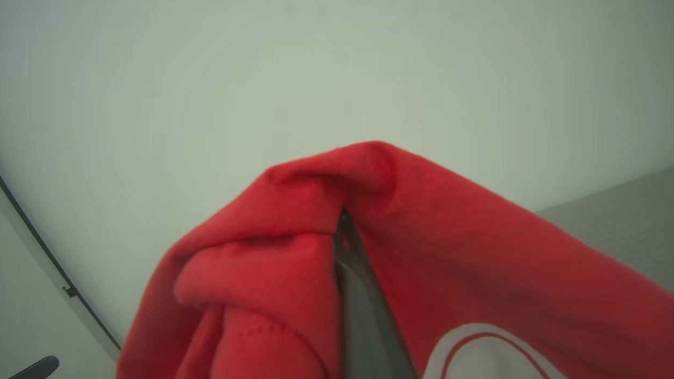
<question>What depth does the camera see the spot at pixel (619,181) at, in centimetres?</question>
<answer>45.8 cm</answer>
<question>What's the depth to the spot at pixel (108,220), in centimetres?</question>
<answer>61.4 cm</answer>
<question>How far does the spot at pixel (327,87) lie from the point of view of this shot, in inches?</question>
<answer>19.1 in</answer>
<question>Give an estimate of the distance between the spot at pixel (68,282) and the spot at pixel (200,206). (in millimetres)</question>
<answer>475 mm</answer>
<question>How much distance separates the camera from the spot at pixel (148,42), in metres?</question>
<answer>0.494 m</answer>
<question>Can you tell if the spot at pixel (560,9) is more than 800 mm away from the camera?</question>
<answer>Nope</answer>
